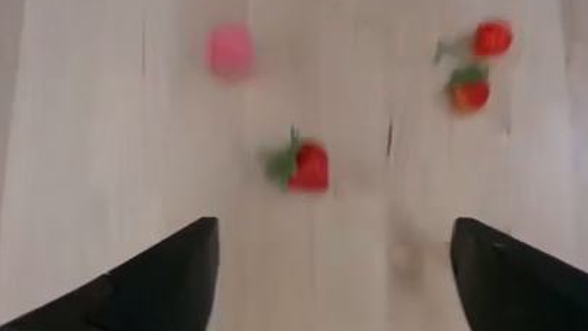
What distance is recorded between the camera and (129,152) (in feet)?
0.94

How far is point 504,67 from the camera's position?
346 mm

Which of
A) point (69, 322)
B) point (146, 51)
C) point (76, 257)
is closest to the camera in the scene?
point (69, 322)

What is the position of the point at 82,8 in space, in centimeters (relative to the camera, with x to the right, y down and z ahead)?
(-13.4, -10.0, 29.3)

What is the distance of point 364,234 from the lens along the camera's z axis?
30.7 centimetres

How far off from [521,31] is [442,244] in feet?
1.02

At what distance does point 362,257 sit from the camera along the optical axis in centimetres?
30.5

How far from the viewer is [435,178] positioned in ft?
1.06

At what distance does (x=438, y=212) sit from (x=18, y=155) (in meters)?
0.27

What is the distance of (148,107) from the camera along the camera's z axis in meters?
0.29

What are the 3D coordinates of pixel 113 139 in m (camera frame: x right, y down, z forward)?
(-0.111, -0.016, 0.286)

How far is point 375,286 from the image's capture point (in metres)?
0.30

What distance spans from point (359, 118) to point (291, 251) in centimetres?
9.9

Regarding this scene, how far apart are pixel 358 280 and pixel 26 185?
0.21 meters

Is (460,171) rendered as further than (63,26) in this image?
Yes

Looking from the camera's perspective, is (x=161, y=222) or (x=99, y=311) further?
(x=161, y=222)

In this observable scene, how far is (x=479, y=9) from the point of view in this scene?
0.35m

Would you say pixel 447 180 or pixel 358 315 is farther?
pixel 447 180

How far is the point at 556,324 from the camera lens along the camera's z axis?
2.58 inches

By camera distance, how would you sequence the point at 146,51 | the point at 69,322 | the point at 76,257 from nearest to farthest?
the point at 69,322, the point at 76,257, the point at 146,51

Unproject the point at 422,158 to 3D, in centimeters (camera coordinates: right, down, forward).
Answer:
(8.7, -0.5, 32.3)

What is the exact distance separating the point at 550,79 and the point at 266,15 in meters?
0.21

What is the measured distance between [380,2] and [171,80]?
0.16m
